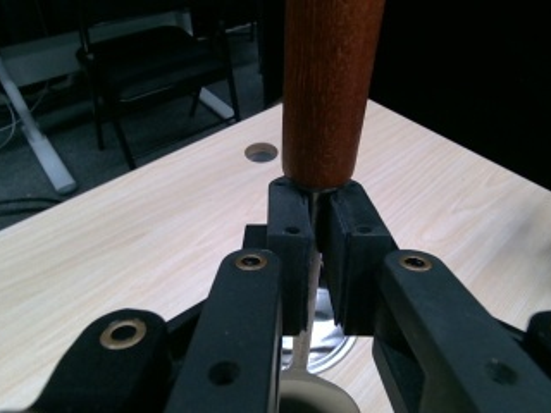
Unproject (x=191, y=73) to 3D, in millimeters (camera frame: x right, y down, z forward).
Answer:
(-267, -429, 1210)

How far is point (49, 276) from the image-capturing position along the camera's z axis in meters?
0.409

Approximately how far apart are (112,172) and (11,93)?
464 millimetres

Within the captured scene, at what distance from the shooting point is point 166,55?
125.3 centimetres

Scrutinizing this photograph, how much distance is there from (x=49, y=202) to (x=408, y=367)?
158.2cm

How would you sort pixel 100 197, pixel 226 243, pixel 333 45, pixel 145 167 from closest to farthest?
1. pixel 333 45
2. pixel 226 243
3. pixel 100 197
4. pixel 145 167

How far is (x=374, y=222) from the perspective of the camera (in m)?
0.084

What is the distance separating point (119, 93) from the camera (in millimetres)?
1118

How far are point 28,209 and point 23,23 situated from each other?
903 millimetres

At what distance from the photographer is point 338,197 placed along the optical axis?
0.316ft

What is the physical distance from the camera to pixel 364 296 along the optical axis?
8.4cm

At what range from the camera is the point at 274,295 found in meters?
0.065

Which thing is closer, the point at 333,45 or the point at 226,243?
the point at 333,45

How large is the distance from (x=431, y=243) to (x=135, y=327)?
43.3 cm

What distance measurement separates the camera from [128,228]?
45.7cm

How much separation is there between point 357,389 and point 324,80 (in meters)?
0.316

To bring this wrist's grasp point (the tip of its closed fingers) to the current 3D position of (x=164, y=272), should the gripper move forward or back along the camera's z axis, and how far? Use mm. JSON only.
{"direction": "forward", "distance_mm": 301}

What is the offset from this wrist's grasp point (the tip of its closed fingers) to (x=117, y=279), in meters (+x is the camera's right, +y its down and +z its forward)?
(-0.183, 0.077, 0.296)

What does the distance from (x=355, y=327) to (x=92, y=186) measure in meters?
1.559

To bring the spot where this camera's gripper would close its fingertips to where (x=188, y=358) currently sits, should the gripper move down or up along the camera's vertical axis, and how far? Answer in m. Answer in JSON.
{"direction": "down", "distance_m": 0.019}

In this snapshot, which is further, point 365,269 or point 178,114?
point 178,114

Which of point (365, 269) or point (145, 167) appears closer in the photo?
point (365, 269)

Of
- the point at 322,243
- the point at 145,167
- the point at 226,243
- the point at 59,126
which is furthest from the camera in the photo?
the point at 59,126

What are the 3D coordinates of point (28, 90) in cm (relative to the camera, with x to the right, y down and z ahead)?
(-120.2, -56.7, 184.9)

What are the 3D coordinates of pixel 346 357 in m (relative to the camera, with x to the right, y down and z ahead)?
(0.067, 0.141, 0.346)

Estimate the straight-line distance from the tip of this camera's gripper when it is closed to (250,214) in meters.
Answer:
0.367

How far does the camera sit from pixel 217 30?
128.6 centimetres
